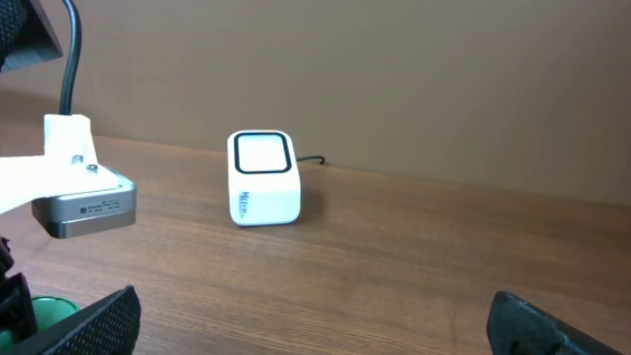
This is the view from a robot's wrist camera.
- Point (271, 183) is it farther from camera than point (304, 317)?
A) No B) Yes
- B)
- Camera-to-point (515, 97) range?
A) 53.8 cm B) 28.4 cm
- A)
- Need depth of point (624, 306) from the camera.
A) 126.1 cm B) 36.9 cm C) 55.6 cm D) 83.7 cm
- B)
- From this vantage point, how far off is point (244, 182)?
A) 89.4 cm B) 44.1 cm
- B)
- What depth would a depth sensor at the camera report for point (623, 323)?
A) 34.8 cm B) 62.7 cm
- A)
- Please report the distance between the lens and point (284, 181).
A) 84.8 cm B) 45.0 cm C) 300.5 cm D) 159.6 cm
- B)
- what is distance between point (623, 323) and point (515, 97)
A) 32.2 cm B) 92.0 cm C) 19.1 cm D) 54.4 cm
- A)
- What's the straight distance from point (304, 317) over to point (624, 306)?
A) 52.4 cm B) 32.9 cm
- B)
